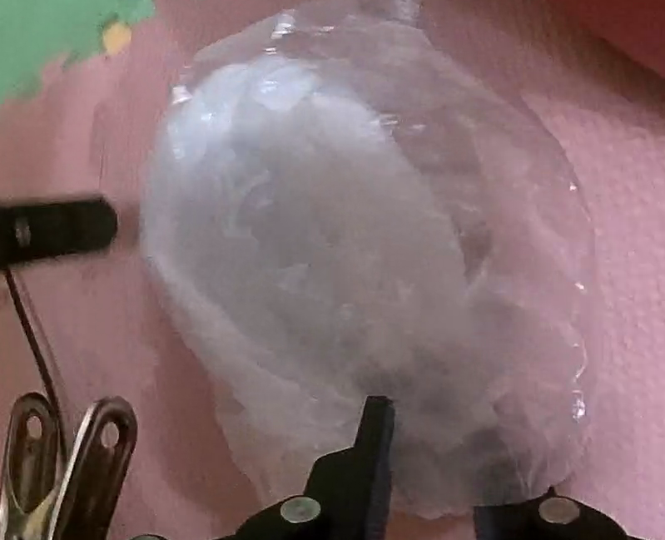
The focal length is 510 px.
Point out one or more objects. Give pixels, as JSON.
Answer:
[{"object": "clear plastic bag", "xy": [367, 265]}]

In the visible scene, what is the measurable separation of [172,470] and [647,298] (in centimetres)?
17.4

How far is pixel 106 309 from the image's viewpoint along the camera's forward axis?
0.672ft

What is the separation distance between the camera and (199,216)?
16.1cm

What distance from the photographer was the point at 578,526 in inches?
2.69

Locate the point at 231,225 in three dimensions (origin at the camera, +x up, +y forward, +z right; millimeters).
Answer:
(13, 151, -30)

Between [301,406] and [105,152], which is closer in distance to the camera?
[301,406]

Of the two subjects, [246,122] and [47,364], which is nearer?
[246,122]

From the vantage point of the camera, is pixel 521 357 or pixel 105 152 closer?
pixel 521 357

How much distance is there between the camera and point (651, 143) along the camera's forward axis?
11.9 centimetres

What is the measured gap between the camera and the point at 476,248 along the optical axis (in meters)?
0.125

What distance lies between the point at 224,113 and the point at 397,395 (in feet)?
0.328

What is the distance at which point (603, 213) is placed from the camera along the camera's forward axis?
12.4 cm

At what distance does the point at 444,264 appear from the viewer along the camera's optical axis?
4.94 inches

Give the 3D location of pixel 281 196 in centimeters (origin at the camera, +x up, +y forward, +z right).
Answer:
(2.0, 14.0, -1.4)

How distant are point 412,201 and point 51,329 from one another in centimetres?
19.3

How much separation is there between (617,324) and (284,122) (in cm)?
10.7

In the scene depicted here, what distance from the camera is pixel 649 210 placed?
0.118 meters
